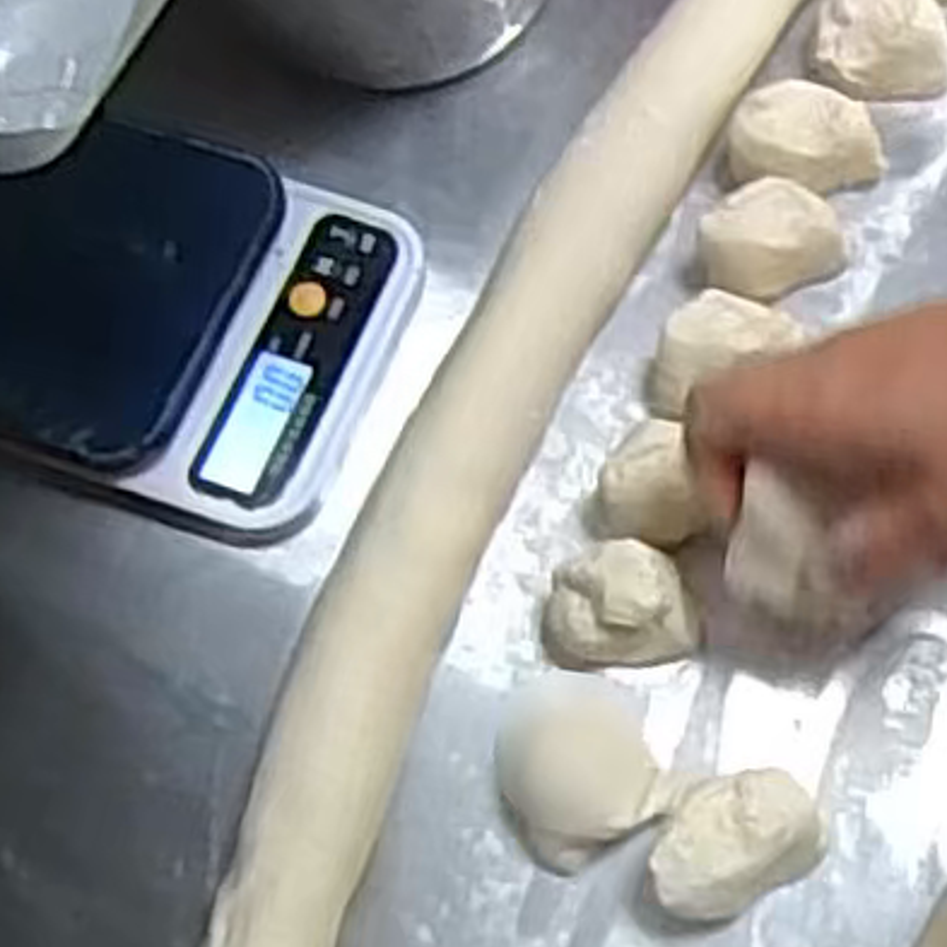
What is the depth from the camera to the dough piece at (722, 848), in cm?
50.7
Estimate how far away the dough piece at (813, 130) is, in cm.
62.3
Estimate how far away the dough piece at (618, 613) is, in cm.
54.2
